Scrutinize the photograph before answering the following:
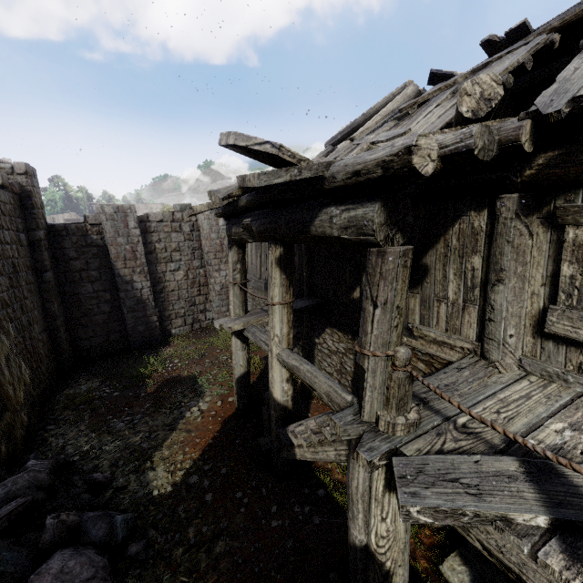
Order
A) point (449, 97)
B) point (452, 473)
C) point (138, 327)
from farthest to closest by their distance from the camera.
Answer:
point (138, 327) > point (449, 97) > point (452, 473)

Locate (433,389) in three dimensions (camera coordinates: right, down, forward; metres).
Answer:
(1.25, 0.86, 2.57)

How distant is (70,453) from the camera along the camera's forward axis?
6699 mm

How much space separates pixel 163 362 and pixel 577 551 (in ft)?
38.4

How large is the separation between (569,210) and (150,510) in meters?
7.51

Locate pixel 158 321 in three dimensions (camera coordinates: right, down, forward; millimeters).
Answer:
(-6451, 1441, 14188)

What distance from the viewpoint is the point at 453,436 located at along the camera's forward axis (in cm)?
274

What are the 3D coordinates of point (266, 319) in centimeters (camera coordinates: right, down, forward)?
(-56, 62, 654)

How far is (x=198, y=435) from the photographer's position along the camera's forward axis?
273 inches

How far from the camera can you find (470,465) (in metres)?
2.33

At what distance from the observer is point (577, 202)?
10.6 feet

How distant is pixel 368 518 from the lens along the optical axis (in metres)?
3.19

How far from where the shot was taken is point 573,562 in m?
1.72

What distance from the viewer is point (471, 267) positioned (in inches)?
165

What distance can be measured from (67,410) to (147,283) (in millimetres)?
6060

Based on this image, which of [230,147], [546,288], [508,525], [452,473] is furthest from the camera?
[546,288]

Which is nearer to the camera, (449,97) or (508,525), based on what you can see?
(508,525)

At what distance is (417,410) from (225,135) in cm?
341

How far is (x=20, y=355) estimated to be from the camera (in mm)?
7910

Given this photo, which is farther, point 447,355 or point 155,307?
point 155,307

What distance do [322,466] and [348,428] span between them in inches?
131

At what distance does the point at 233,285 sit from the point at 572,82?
6068 mm

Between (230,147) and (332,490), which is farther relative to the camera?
(332,490)
